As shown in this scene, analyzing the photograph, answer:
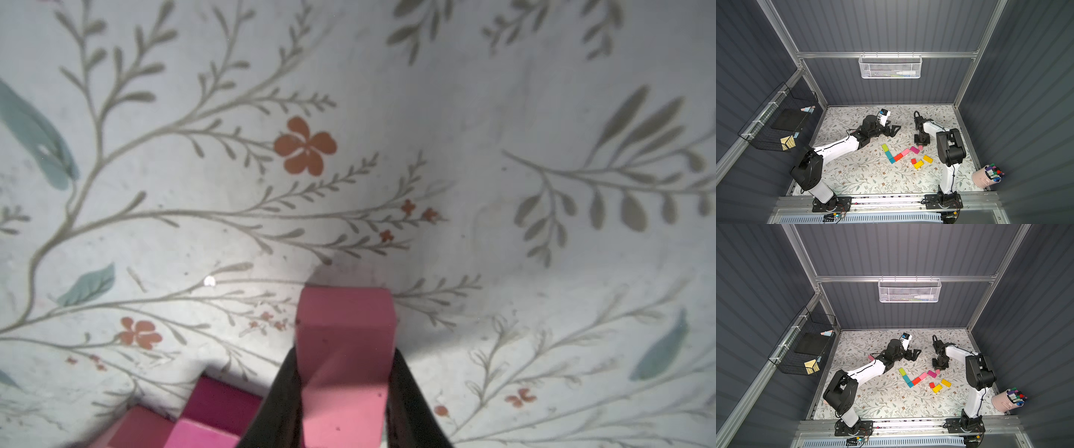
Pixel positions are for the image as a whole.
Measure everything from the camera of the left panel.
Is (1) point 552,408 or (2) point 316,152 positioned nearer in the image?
(2) point 316,152

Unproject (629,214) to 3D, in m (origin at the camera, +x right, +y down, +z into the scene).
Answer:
(0.081, -0.001, 0.072)

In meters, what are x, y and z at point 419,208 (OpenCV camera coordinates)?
(0.020, -0.003, 0.071)

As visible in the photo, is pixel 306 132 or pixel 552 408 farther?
pixel 552 408

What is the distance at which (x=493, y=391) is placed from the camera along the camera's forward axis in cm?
10.4

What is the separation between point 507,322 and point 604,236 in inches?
1.50

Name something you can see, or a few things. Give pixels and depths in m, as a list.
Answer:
- small pale-pink matte block [345, 322]: 0.068 m

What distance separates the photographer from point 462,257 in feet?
0.26

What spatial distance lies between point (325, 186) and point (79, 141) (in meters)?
0.06

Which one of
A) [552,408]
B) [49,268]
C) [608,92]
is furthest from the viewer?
[552,408]

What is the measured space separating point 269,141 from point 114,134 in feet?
0.13

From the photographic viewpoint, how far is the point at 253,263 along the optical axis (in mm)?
79

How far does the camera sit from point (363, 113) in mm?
61

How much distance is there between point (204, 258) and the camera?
3.09 inches

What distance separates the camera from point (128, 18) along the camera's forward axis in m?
0.05

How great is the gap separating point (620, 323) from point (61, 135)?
18.0 centimetres

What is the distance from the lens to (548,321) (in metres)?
0.09

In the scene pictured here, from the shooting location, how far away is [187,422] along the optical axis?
0.297ft
